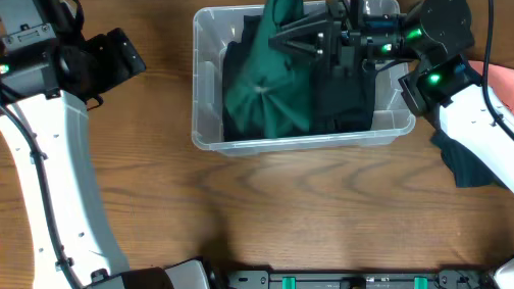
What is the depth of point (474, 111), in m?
0.52
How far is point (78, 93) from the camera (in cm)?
46.8
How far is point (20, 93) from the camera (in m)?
0.43
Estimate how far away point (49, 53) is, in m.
0.44
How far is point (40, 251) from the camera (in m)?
0.39
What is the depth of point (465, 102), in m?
0.53
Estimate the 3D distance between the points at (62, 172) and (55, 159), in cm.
1.3
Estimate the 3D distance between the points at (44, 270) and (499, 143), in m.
0.44
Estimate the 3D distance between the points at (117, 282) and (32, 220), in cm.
9.5
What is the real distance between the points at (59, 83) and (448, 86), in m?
0.41
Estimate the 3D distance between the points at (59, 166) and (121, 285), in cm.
11.9
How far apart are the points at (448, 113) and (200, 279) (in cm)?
42.1
